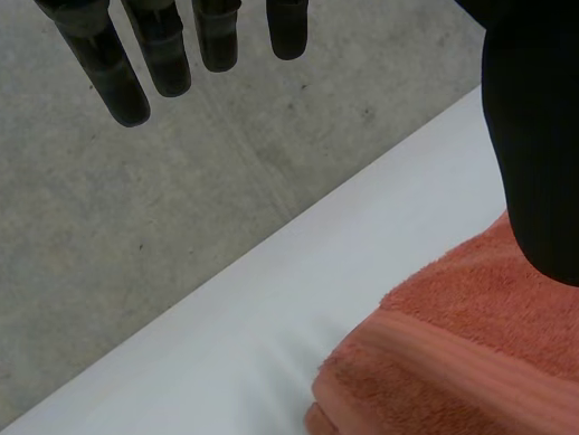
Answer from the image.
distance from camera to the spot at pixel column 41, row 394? about 610 millimeters
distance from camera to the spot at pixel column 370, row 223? about 492 millimeters
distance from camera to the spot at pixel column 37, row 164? about 590 millimeters
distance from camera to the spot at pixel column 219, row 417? about 321 millimeters
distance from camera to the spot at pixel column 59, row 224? about 604 millimeters
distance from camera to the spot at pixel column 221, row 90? about 662 millimeters
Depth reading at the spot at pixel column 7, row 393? about 597 millimeters
